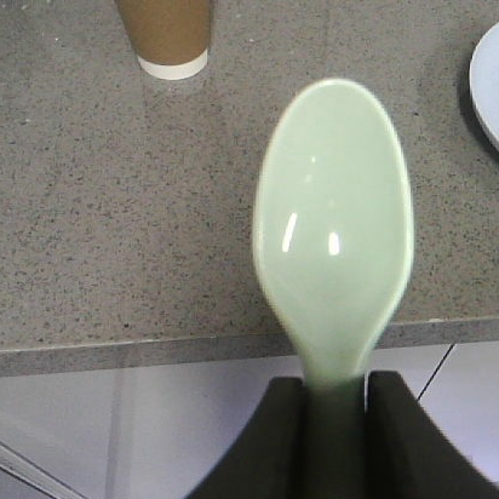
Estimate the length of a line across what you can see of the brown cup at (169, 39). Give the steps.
Actual size ≈ 6.1 cm
Edge pixels: (130, 39), (210, 39)
Size in the image = 210 - 130 = 80 px
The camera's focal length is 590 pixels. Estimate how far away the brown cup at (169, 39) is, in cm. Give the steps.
Distance = focal length × actual size / size in the image = 590 × 6.1 / 80 = 45.0 cm
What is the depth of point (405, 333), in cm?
40.6
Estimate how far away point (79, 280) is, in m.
0.40
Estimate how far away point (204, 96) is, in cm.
48.5
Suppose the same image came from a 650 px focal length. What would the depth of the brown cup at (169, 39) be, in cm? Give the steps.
Distance = focal length × actual size / size in the image = 650 × 6.1 / 80 = 49.6 cm
